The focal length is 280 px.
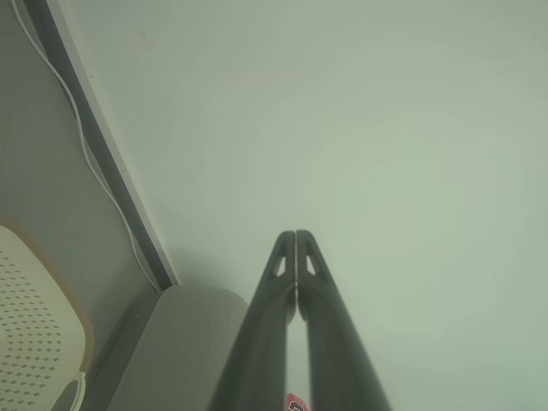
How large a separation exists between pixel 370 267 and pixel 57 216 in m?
0.77

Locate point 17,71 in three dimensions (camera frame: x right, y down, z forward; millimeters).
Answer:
(-464, -243, 532)

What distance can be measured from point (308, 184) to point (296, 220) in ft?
0.36

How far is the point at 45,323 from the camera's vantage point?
1.466 ft

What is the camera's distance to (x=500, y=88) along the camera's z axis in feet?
1.66

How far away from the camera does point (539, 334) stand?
32.27 inches

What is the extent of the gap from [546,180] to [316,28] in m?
0.62

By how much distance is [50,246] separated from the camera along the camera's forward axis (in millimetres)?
572

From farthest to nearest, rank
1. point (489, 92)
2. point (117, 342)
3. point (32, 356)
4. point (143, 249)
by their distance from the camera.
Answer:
point (143, 249), point (117, 342), point (489, 92), point (32, 356)

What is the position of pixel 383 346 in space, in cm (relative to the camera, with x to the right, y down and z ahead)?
(41.5, 53.1, 98.9)

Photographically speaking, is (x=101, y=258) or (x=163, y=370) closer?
(x=163, y=370)

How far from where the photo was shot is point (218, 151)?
67.2 cm

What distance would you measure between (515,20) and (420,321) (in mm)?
854

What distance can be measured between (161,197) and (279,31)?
49.2 cm

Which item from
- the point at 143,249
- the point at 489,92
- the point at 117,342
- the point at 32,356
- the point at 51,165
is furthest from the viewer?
the point at 143,249

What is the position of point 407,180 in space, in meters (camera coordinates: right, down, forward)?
(0.322, -0.062, 0.643)

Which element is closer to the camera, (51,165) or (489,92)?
(489,92)

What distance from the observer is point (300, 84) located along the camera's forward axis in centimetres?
57.0

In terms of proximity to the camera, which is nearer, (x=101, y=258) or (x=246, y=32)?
(x=246, y=32)

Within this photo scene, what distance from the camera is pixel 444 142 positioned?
582 mm

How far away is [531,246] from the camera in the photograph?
671 millimetres

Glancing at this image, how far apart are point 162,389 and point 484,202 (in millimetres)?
829

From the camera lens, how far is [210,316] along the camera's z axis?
2.224 ft
